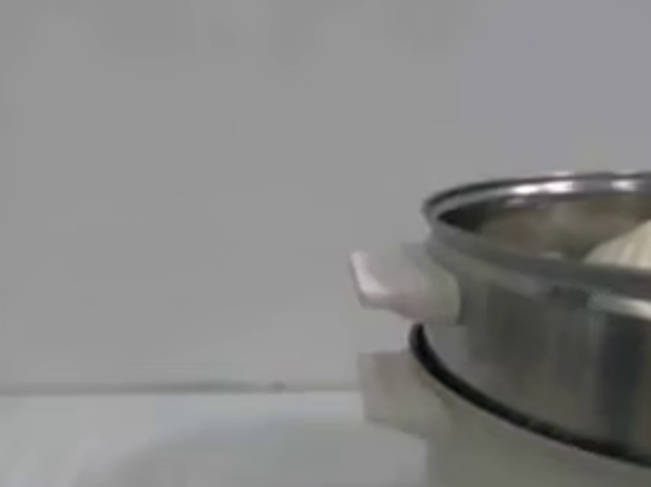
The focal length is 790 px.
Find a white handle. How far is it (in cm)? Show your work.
Pixel: (404, 285)
Opposite edges: (354, 284), (456, 284)
Apparent span = 456 − 354 = 102 px
Real span ≈ 4.7 cm
Distance = focal length × real span / apparent span = 790 × 4.7 / 102 = 36.4 cm
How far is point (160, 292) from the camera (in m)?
0.703
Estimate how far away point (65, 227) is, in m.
0.685
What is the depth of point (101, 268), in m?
0.697
